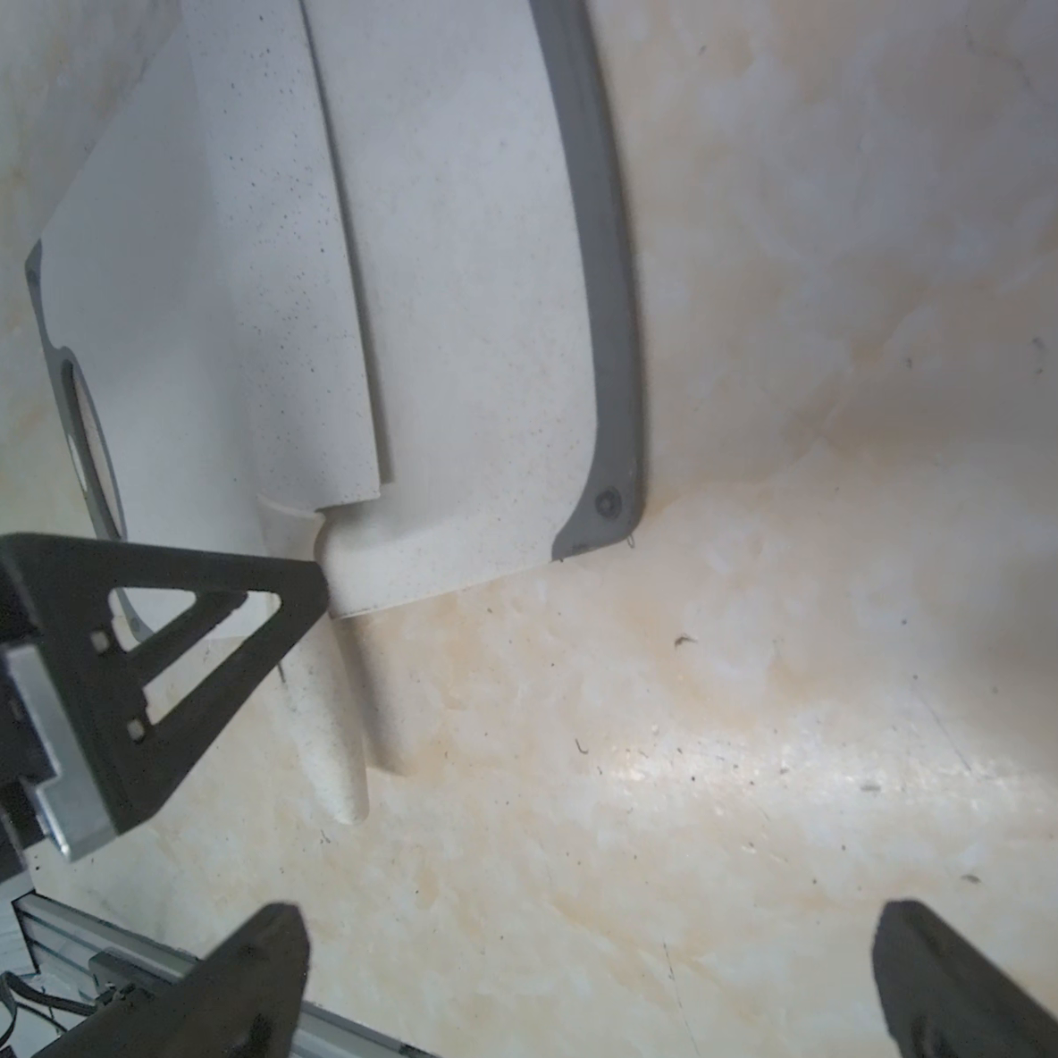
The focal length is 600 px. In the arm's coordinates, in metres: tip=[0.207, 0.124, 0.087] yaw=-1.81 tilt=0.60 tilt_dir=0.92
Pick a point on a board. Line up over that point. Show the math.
Board: pixel (474, 280)
Going straight down, the gripper lands at: (748, 702)
Offset right in the picture ≈ -0.087 m
Offset up in the picture ≈ 0.102 m
Picture right, in the arm's axes = (cos(yaw), sin(yaw)) = (cos(-1.81), sin(-1.81)) = (-0.237, -0.972)
Picture up, in the arm's axes = (-sin(yaw), cos(yaw)) = (0.972, -0.237)
Move = offset right * picture right + offset up * picture up = -0.087 * (-0.237, -0.972) + 0.102 * (0.972, -0.237) = (0.120, 0.060) m
Target = tip + move = (0.207, 0.124) + (0.120, 0.060) = (0.327, 0.184) m
Distance to move = sqrt(0.120^2 + 0.060^2) = 0.134 m
Lined up before the move (within 0.02 m)? 0.134 >= 0.02, so no
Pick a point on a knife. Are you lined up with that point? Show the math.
Knife: pixel (299, 280)
Going straight down, the gripper lands at: (748, 702)
Offset right in the picture ≈ -0.166 m
Offset up in the picture ≈ 0.109 m
Picture right, in the arm's axes = (cos(yaw), sin(yaw)) = (cos(-1.81), sin(-1.81)) = (-0.237, -0.972)
Picture up, in the arm's axes = (-sin(yaw), cos(yaw)) = (0.972, -0.237)
Move = offset right * picture right + offset up * picture up = -0.166 * (-0.237, -0.972) + 0.109 * (0.972, -0.237) = (0.145, 0.136) m
Target = tip + move = (0.207, 0.124) + (0.145, 0.136) = (0.352, 0.260) m
Distance to move = sqrt(0.145^2 + 0.136^2) = 0.199 m
Lined up (within 0.02 m)? 0.199 >= 0.02, so no
